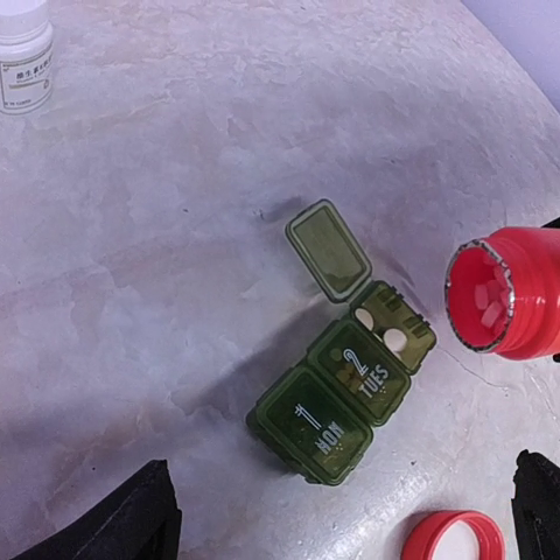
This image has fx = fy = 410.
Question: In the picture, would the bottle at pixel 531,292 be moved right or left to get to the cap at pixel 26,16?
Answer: left

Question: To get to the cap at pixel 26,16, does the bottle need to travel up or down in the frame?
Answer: up

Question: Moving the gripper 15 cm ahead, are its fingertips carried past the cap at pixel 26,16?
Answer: Yes

